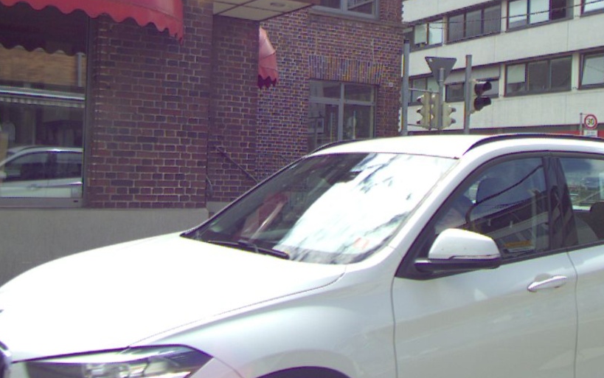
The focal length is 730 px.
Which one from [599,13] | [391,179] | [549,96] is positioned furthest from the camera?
[549,96]

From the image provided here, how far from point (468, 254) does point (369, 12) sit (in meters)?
15.5

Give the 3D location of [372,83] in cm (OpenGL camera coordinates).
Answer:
(169, 251, -1797)

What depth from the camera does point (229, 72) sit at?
393 inches

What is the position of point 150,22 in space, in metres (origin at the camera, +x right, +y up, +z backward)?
(-1.45, 1.53, -6.79)

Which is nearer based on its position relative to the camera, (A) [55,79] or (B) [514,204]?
(B) [514,204]

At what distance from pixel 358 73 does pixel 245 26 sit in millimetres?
7915

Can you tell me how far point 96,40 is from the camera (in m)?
7.41

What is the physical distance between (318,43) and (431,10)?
107 ft

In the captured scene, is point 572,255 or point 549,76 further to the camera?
point 549,76

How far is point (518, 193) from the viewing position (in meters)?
3.34

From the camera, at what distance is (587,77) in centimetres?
3798

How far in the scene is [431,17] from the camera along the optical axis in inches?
1933

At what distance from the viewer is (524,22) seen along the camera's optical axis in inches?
1629

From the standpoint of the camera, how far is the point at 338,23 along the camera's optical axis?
17.3 metres

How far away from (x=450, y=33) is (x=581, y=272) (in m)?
46.0

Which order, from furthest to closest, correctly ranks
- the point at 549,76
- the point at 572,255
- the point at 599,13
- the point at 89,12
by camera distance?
the point at 549,76 → the point at 599,13 → the point at 89,12 → the point at 572,255

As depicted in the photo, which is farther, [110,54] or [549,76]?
[549,76]

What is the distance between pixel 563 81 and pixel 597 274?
147ft

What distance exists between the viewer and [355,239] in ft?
11.4

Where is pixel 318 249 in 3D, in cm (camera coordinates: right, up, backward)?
(7, -26, -327)

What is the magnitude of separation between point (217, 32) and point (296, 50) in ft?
22.5

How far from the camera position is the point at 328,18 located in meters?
17.1
